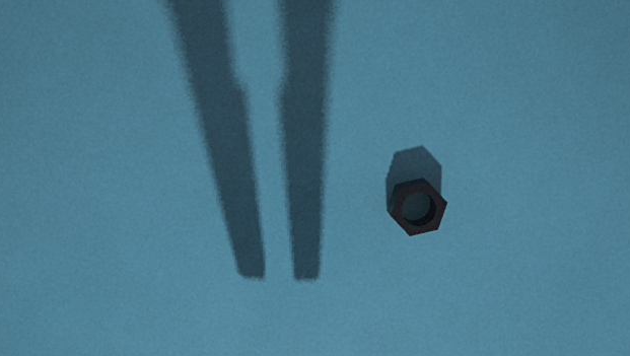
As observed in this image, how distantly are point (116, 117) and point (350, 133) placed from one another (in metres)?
0.061

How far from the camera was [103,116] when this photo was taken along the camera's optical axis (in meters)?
0.142

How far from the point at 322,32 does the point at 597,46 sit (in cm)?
6.9

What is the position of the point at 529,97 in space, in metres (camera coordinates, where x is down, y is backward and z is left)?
(-0.020, -0.144, -0.055)

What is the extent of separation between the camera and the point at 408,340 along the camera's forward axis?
0.506 ft

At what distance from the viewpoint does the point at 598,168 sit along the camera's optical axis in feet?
0.485

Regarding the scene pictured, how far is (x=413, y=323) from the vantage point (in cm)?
15.3

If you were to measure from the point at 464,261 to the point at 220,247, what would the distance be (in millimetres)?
66

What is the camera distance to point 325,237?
149mm

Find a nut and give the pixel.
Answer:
[430,215]

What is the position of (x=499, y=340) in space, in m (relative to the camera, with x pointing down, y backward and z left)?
(0.045, -0.155, -0.051)

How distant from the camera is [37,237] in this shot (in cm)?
14.7

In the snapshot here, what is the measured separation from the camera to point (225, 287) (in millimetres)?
150

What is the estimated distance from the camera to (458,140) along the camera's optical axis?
146 mm
